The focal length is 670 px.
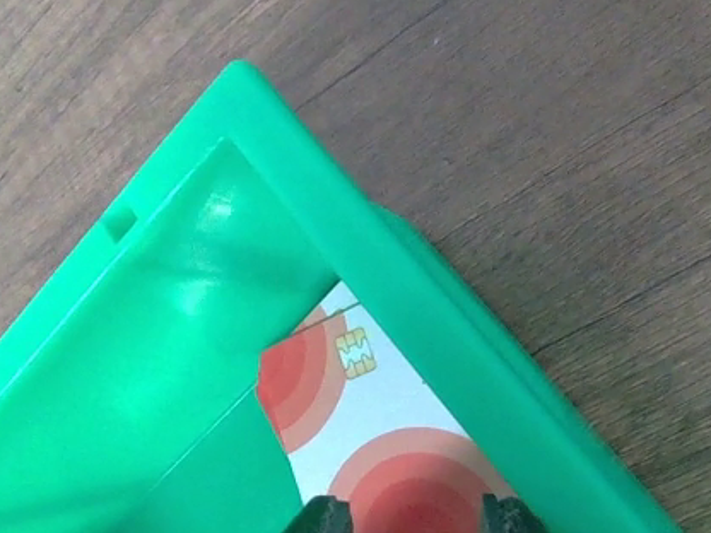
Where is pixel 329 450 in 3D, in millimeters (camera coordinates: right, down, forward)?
(-7, 47, 168)

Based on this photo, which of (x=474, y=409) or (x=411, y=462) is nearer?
(x=474, y=409)

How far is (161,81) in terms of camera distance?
23.0 cm

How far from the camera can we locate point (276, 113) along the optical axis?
10.7cm

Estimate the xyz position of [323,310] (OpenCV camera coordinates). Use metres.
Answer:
(-0.008, 0.011, 0.172)

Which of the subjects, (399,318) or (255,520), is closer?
(399,318)

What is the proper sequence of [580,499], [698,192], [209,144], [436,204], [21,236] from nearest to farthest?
[580,499]
[209,144]
[698,192]
[436,204]
[21,236]

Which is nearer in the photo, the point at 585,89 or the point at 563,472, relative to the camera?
the point at 563,472

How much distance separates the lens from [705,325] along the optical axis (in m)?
0.145

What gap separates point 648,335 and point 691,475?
33mm

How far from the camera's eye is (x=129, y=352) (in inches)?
5.74

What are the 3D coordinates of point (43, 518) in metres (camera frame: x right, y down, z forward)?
(-0.083, 0.067, 0.179)

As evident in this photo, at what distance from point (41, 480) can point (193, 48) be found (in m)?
0.140

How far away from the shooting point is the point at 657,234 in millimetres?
153

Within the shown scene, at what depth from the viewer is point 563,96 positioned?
6.61 inches

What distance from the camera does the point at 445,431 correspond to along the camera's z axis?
15.4cm

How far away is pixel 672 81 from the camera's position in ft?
0.513

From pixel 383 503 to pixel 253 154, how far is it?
0.093 m

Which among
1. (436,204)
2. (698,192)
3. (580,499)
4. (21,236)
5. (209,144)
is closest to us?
(580,499)

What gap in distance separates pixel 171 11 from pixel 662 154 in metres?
0.166

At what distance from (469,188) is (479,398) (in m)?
0.098

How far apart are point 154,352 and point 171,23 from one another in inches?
5.11

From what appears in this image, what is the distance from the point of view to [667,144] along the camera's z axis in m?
0.155
